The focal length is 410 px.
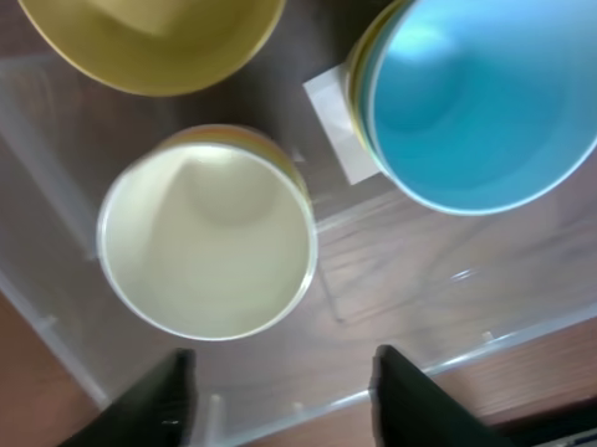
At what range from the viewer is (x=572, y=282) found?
0.308m

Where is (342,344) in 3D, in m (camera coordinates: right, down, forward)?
(0.034, 0.096, 0.321)

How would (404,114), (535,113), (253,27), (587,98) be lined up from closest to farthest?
(587,98)
(535,113)
(253,27)
(404,114)

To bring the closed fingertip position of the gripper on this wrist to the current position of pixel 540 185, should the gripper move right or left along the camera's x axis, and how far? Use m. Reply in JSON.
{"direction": "right", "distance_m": 0.087}

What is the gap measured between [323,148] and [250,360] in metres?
0.179

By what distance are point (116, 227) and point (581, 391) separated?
39.2 cm

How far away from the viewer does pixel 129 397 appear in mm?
73

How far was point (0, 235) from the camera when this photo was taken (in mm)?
273

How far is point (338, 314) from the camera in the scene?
310mm

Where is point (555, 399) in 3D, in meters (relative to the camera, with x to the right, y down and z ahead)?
(0.216, 0.149, 0.351)

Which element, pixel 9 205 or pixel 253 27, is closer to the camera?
pixel 253 27

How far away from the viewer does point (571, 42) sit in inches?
5.32

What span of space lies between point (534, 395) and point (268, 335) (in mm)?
232

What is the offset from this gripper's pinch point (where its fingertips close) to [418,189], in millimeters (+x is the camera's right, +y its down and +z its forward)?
(49, -46, 49)

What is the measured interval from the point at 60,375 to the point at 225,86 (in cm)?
27.2

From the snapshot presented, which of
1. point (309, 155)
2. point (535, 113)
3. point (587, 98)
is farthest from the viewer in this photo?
point (309, 155)

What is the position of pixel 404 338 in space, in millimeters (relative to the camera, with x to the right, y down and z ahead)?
(83, 90, 321)

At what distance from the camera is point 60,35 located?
0.173 meters

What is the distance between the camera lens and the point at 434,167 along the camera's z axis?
0.172 metres

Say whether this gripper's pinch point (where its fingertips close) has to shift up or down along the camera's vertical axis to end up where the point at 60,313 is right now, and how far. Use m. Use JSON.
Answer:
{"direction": "down", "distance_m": 0.036}

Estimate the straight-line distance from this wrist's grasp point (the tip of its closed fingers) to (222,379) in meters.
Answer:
0.258

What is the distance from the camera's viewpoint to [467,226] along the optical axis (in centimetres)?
28.7

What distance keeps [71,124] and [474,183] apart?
23.5 cm

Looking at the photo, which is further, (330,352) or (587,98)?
(330,352)

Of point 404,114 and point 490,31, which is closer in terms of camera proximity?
point 490,31

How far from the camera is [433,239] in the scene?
289mm

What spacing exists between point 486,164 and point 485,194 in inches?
0.85
